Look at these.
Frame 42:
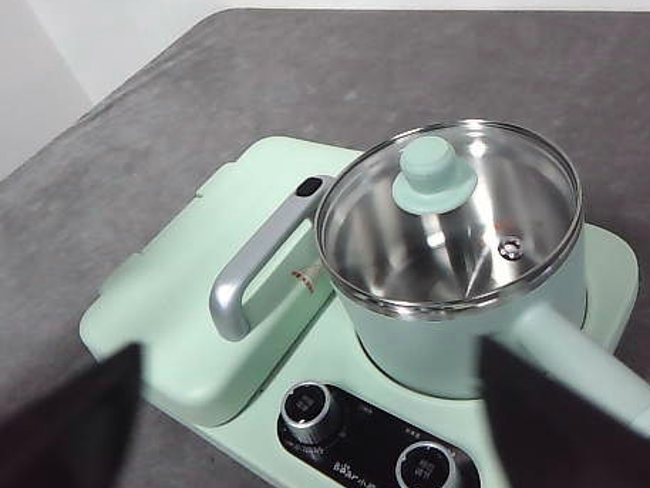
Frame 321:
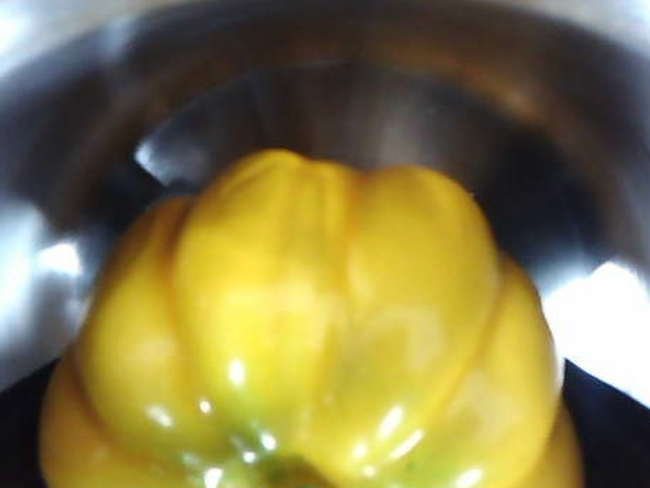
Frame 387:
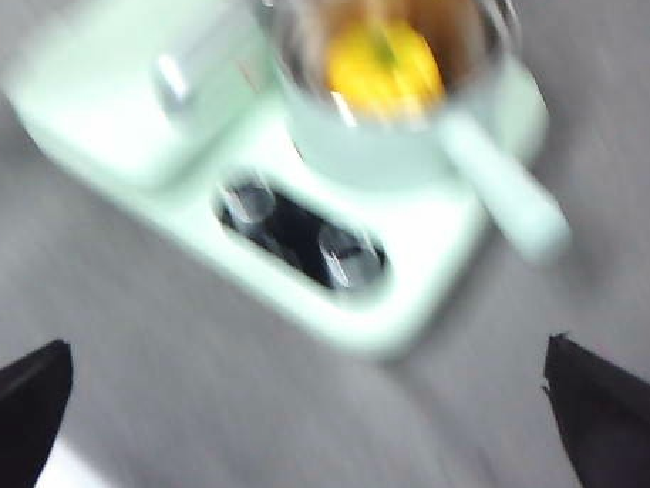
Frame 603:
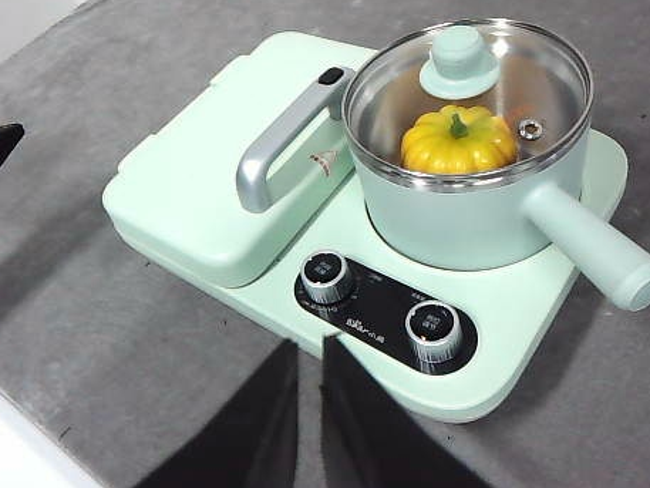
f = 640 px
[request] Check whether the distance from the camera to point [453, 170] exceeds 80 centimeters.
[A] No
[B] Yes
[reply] [A]
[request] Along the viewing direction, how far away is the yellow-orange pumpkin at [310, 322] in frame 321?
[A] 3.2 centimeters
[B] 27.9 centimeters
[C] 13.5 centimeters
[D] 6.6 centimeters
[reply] [D]
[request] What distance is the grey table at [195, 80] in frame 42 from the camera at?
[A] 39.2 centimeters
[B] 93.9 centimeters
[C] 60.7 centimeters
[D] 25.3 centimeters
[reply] [B]
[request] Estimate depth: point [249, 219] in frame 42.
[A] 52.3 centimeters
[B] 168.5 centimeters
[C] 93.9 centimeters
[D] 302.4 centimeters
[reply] [A]
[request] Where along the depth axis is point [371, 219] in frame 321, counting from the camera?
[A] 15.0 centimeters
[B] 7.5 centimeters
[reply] [B]
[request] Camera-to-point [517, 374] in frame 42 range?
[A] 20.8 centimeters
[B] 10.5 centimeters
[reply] [B]
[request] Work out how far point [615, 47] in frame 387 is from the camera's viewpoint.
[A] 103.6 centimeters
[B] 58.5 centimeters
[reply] [B]
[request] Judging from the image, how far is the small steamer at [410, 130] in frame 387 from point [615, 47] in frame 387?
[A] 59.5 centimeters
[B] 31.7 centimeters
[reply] [B]
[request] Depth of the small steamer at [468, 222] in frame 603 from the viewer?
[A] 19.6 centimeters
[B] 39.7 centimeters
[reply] [B]
